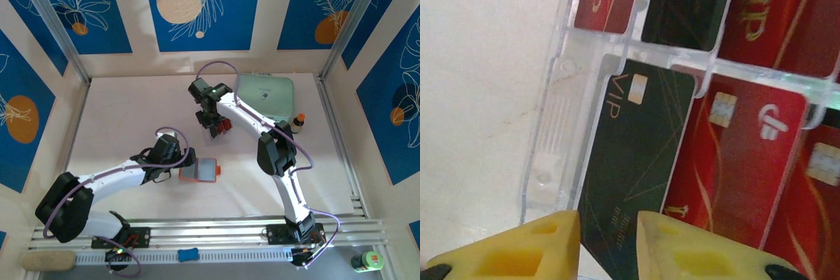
How far from the tips of my gripper is the black card located at (x=633, y=173)? Answer in mm. Just the number.
42
